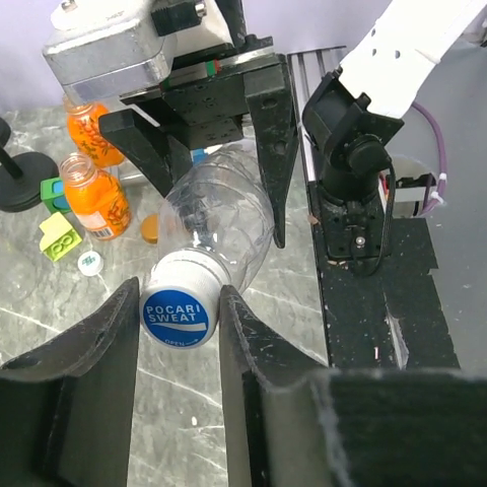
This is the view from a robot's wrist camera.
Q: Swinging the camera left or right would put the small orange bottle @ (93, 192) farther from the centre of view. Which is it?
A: right
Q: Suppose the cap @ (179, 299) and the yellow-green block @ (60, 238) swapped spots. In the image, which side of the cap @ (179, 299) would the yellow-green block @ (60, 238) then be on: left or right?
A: right
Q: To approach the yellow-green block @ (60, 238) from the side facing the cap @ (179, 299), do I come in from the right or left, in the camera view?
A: right
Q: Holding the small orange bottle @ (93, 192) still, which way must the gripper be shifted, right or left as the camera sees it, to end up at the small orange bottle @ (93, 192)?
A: left
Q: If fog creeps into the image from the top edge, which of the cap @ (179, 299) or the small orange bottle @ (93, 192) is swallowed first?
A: the small orange bottle
